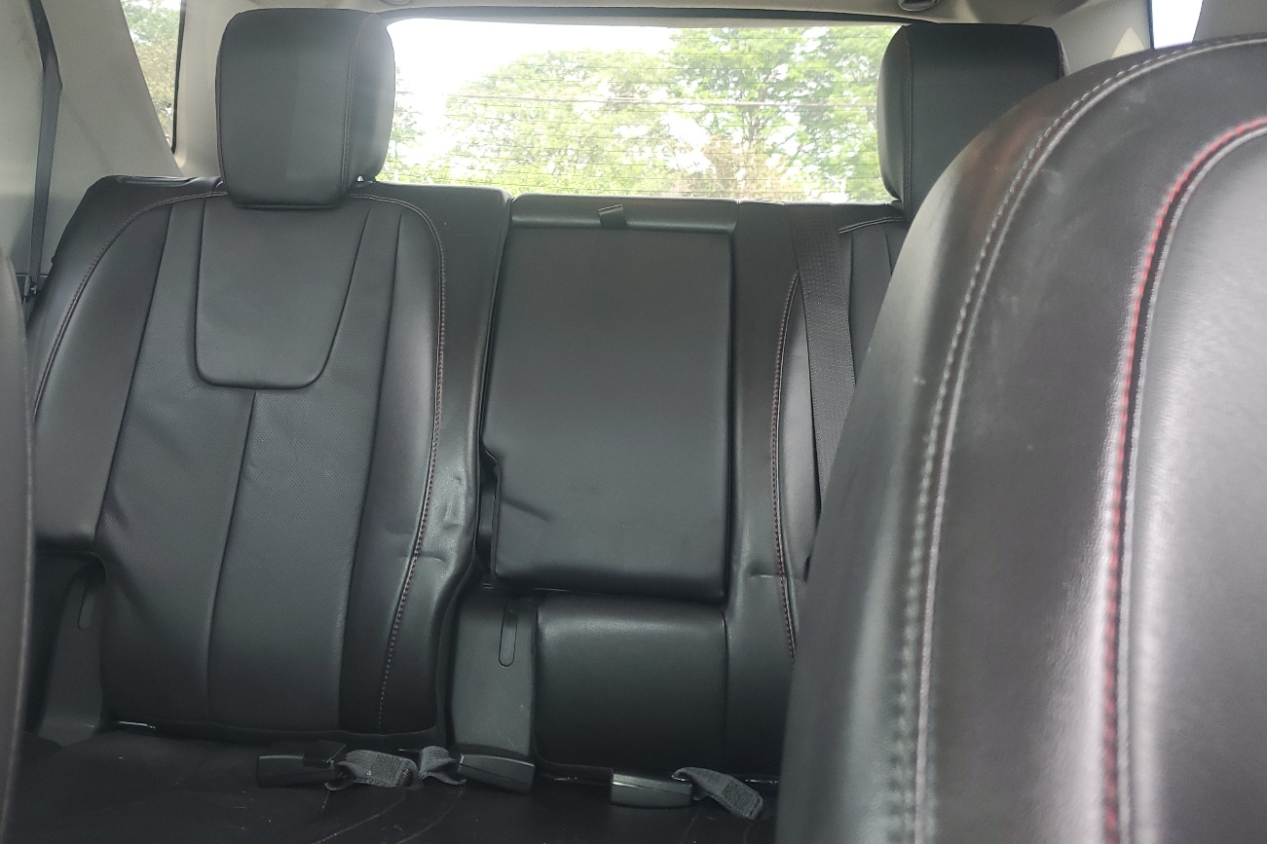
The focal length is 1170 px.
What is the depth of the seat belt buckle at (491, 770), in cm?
104.0
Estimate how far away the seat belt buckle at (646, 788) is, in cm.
103.0
